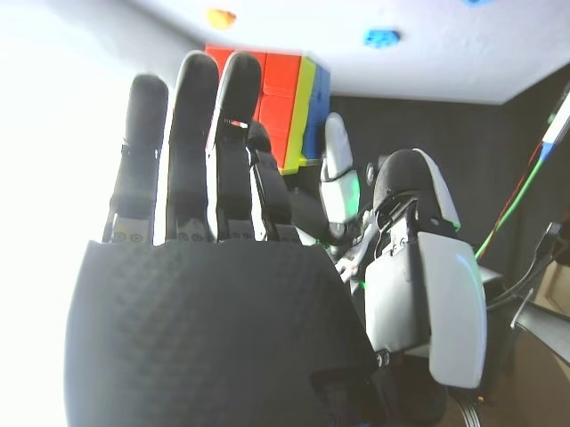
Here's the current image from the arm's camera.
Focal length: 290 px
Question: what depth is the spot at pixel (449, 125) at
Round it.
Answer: 87 centimetres.

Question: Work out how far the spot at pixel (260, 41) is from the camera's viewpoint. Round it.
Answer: 48 centimetres.

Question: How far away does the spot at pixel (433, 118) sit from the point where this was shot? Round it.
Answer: 87 centimetres.

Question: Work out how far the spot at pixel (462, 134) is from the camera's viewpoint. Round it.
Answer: 88 centimetres.

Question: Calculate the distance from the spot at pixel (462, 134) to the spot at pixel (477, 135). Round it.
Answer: 5 centimetres.

